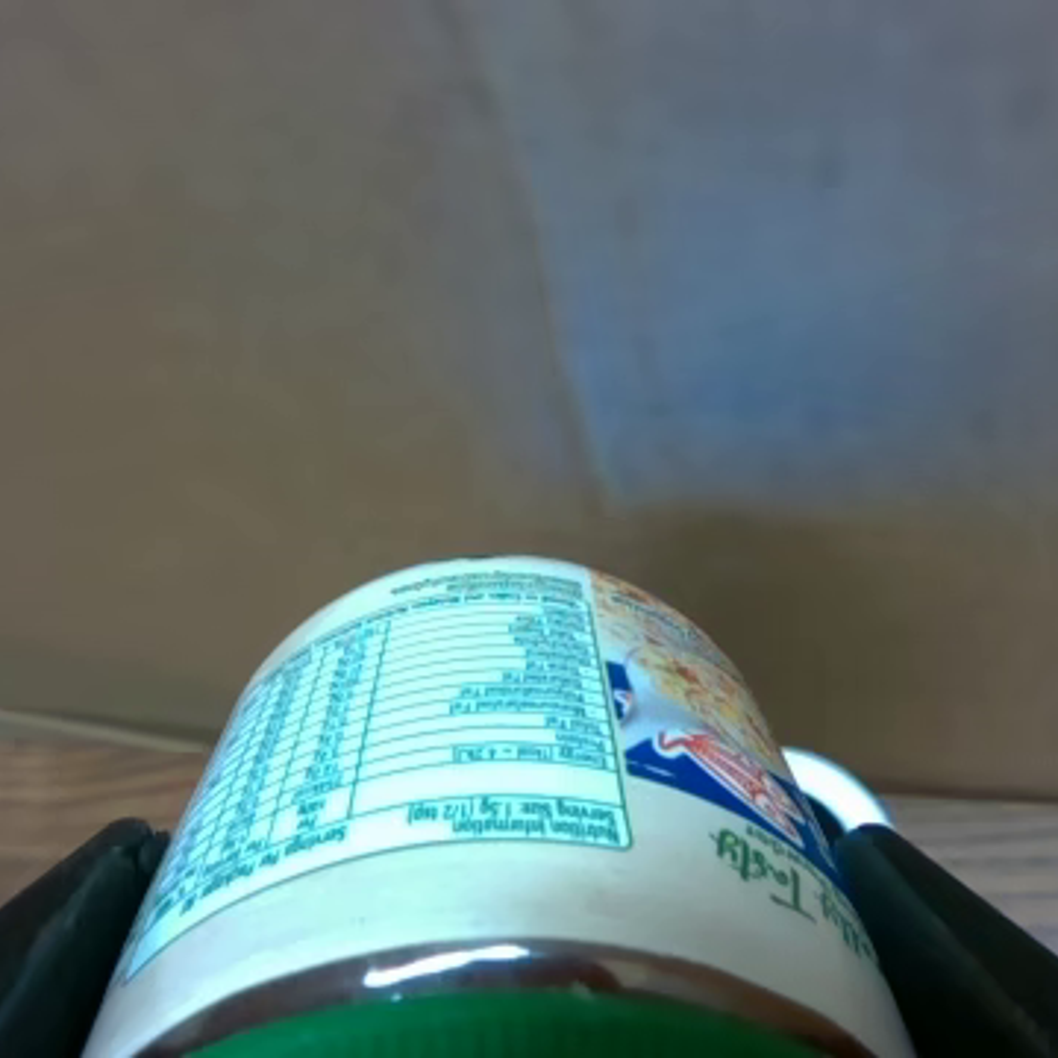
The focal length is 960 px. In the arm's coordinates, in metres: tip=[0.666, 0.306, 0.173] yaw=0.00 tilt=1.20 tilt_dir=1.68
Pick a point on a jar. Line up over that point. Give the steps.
Jar: pixel (506, 739)
Where the gripper would land: (521, 874)
Error right in the image ≈ 0.005 m
Error up in the image ≈ 0.001 m
Image right, in the arm's axes = (cos(yaw), sin(yaw)) = (cos(0.00), sin(0.00)) = (1.000, 0.000)
Image up, in the arm's axes = (-sin(yaw), cos(yaw)) = (0.000, 1.000)
Move = error right × image right + error up × image up = 0.005 × (1.000, 0.000) + 0.001 × (0.000, 1.000) = (0.005, 0.001) m
Target = tip + move = (0.666, 0.306) + (0.005, 0.001) = (0.671, 0.307) m
Length of the move = √(0.005² + 0.001²) = 0.005 m
Lined up already (within 0.02 m)? 0.005 < 0.02, so yes
